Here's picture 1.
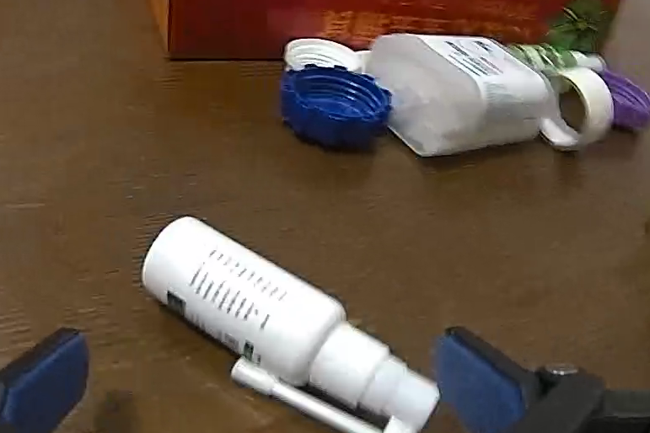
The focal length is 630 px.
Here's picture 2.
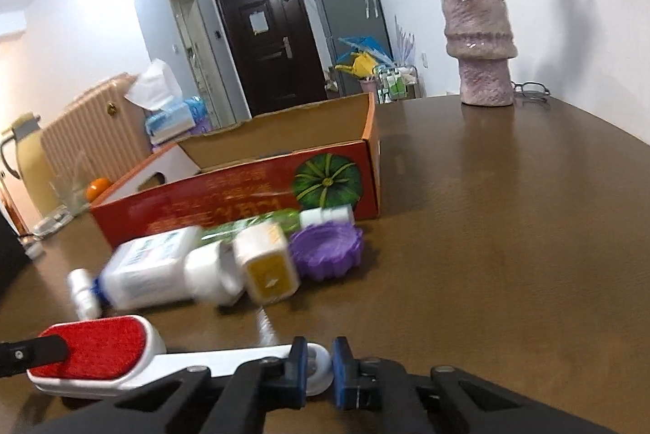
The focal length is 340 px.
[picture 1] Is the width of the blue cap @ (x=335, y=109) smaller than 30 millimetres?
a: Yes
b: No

b

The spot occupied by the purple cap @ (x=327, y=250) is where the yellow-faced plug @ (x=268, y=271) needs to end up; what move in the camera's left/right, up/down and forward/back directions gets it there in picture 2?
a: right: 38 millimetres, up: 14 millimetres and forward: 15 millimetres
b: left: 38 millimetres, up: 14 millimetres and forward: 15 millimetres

a

